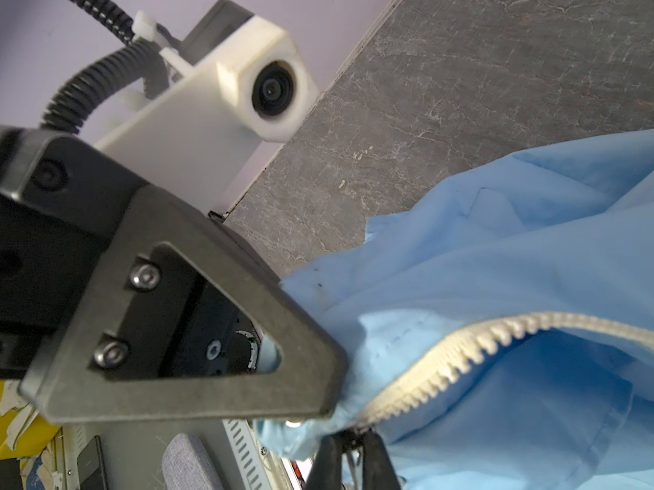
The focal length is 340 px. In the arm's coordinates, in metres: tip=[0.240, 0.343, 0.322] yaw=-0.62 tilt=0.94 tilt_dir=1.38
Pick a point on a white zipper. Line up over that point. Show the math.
White zipper: at (421, 385)
Going straight down, the gripper lands at: (346, 454)
Error right in the image ≈ 0.023 m
Error up in the image ≈ 0.016 m
Image right, in the arm's axes = (cos(yaw), sin(yaw)) = (cos(-0.62), sin(-0.62)) = (0.814, -0.581)
Image up, in the arm's axes = (-sin(yaw), cos(yaw)) = (0.581, 0.814)
Move = error right · image right + error up · image up = 0.023 · (0.814, -0.581) + 0.016 · (0.581, 0.814) = (0.028, 0.000) m
Goal = tip + move = (0.240, 0.343) + (0.028, 0.000) = (0.268, 0.343) m
Distance to move = √(0.028² + 0.000²) = 0.028 m
Lined up before the move (within 0.02 m)? 0.028 ≥ 0.02, so no
